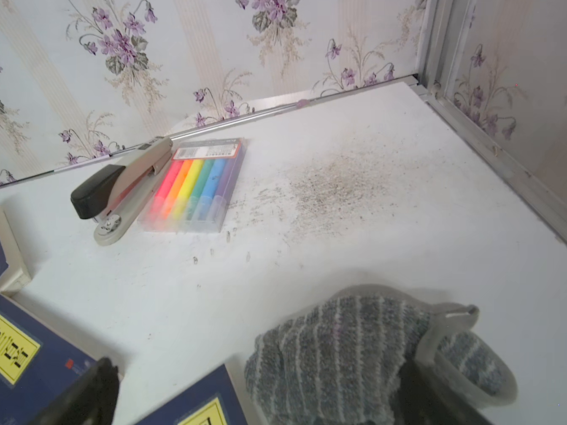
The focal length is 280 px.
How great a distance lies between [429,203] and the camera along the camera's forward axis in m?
0.294

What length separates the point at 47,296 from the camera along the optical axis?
26.9 cm

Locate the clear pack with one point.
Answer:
[195,189]

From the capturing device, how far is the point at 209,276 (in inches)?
10.37

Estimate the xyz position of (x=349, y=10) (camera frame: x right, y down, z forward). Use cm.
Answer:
(8.7, -25.8, 40.5)

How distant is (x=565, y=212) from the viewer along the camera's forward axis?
0.308m

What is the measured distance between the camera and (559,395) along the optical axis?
0.197 meters

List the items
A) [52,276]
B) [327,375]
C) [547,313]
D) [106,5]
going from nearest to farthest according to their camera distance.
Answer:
1. [327,375]
2. [547,313]
3. [52,276]
4. [106,5]

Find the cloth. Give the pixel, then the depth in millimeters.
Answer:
(327, 368), 166 millimeters

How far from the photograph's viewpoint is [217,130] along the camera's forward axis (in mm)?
422

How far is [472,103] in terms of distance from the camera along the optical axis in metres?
0.407

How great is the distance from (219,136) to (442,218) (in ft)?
0.973

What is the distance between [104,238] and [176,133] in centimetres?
22.2

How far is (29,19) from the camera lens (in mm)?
328

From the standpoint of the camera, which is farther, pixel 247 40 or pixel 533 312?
pixel 247 40

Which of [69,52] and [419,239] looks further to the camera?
[69,52]

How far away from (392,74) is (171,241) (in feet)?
1.355

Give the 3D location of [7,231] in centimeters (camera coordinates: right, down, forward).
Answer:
(-36.5, 2.3, 32.9)

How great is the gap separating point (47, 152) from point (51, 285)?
10.98 inches
